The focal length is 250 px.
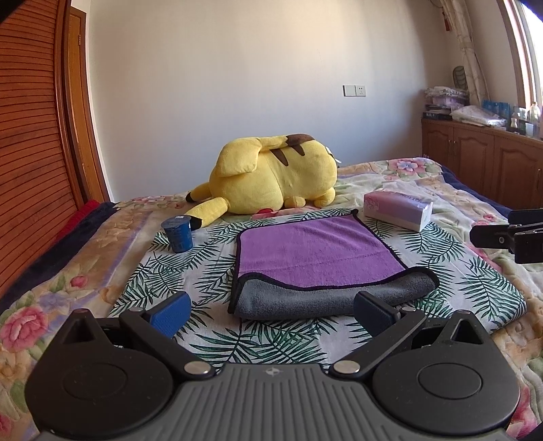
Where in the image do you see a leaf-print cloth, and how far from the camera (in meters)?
(210, 271), 0.444 meters

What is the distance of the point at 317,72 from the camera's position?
56.73 inches

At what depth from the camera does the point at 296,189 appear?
72.1 cm

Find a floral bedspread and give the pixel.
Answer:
(50,305)

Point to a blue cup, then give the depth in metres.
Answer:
(178, 232), 0.499 metres

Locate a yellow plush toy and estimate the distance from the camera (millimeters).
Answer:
(272, 176), 703 millimeters

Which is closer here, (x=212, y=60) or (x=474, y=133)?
(x=474, y=133)

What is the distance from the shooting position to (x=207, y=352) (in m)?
0.278

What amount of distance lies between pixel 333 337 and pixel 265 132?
5.124ft

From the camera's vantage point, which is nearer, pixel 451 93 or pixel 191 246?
pixel 191 246

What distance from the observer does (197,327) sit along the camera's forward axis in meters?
0.307

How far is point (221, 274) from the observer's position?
0.433 m

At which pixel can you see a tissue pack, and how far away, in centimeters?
(397, 208), 51.2 centimeters

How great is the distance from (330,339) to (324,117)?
1634mm

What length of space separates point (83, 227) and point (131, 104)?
1248mm

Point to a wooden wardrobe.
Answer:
(30,136)

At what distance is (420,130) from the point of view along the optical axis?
1634mm

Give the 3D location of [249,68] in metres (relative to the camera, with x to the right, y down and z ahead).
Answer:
(-0.165, -1.102, 1.398)

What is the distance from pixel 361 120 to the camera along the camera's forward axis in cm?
160.4

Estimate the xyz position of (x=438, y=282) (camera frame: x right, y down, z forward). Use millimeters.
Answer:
(235, 67, 302)

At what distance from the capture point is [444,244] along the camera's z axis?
16.99 inches

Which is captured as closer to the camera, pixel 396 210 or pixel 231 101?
pixel 396 210

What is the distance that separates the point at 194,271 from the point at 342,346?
0.298m
